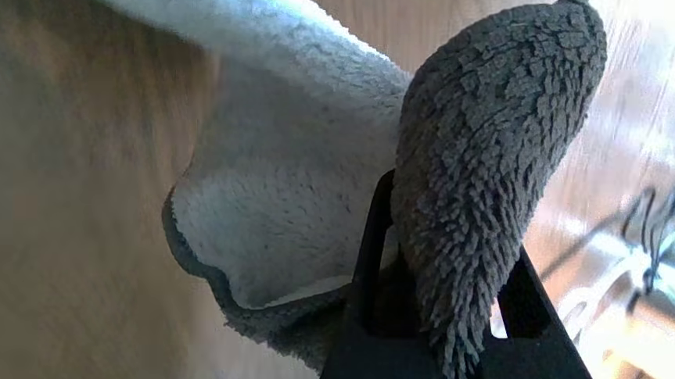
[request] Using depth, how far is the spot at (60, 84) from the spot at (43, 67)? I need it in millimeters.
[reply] 9mm
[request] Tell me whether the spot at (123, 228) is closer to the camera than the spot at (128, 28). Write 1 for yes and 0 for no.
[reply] 0
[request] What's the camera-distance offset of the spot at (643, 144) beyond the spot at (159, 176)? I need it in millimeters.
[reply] 484mm
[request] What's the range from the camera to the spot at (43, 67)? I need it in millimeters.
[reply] 209mm
